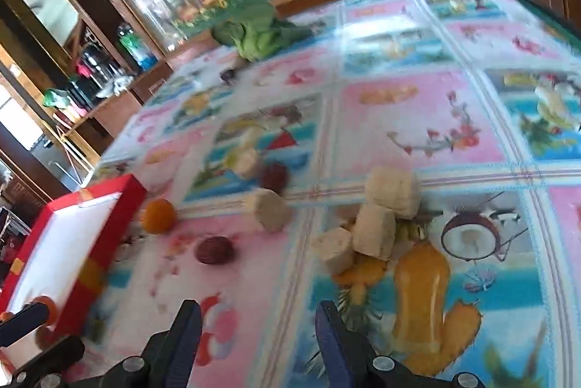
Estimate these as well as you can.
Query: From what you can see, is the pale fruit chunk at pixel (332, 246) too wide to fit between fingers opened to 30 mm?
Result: no
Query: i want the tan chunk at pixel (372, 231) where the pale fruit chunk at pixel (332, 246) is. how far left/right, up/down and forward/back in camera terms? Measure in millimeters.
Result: left 16 mm, down 7 mm and forward 14 mm
